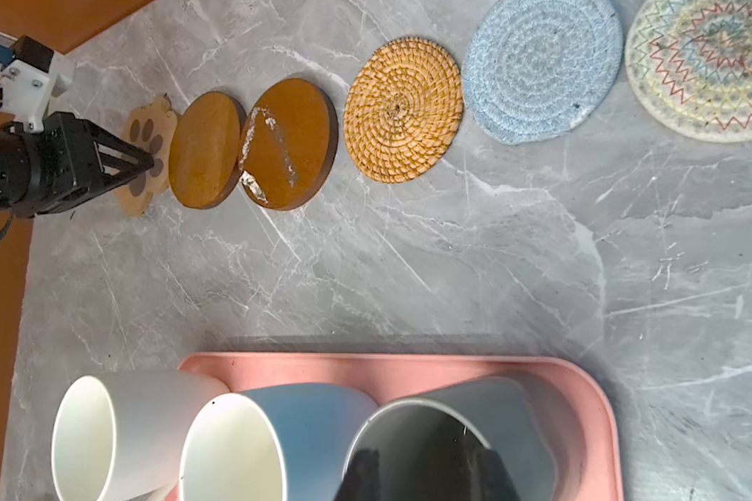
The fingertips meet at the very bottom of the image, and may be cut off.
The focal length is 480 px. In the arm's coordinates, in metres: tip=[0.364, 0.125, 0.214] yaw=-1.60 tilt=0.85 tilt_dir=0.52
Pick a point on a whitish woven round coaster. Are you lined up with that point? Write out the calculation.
Whitish woven round coaster: pixel (744, 35)
Going straight down, the gripper lands at: (612, 372)
Error right in the image ≈ 0.083 m
Error up in the image ≈ 0.165 m
Image right, in the arm's axes = (cos(yaw), sin(yaw)) = (cos(-1.60), sin(-1.60)) = (-0.029, -1.000)
Image up, in the arm's axes = (-sin(yaw), cos(yaw)) = (1.000, -0.029)
Move = error right × image right + error up × image up = 0.083 × (-0.029, -1.000) + 0.165 × (1.000, -0.029) = (0.163, -0.088) m
Goal = tip + move = (0.364, 0.125) + (0.163, -0.088) = (0.527, 0.037) m
Length of the move = √(0.163² + (-0.088)²) = 0.185 m
Lined up (within 0.02 m)? 0.185 ≥ 0.02, so no
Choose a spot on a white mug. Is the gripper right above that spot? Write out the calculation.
White mug: pixel (125, 417)
Going straight down, the gripper lands at: (612, 372)
Error right in the image ≈ -0.289 m
Error up in the image ≈ -0.029 m
Image right, in the arm's axes = (cos(yaw), sin(yaw)) = (cos(-1.60), sin(-1.60)) = (-0.029, -1.000)
Image up, in the arm's axes = (-sin(yaw), cos(yaw)) = (1.000, -0.029)
Move = error right × image right + error up × image up = -0.289 × (-0.029, -1.000) + (-0.029) × (1.000, -0.029) = (-0.021, 0.290) m
Goal = tip + move = (0.364, 0.125) + (-0.021, 0.290) = (0.343, 0.415) m
Length of the move = √((-0.021)² + 0.290²) = 0.291 m
Lined up (within 0.02 m)? 0.291 ≥ 0.02, so no
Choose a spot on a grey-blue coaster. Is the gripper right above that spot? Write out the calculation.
Grey-blue coaster: pixel (541, 68)
Going straight down, the gripper lands at: (612, 372)
Error right in the image ≈ -0.027 m
Error up in the image ≈ 0.175 m
Image right, in the arm's axes = (cos(yaw), sin(yaw)) = (cos(-1.60), sin(-1.60)) = (-0.029, -1.000)
Image up, in the arm's axes = (-sin(yaw), cos(yaw)) = (1.000, -0.029)
Move = error right × image right + error up × image up = -0.027 × (-0.029, -1.000) + 0.175 × (1.000, -0.029) = (0.176, 0.022) m
Goal = tip + move = (0.364, 0.125) + (0.176, 0.022) = (0.540, 0.147) m
Length of the move = √(0.176² + 0.022²) = 0.177 m
Lined up (within 0.02 m)? 0.177 ≥ 0.02, so no
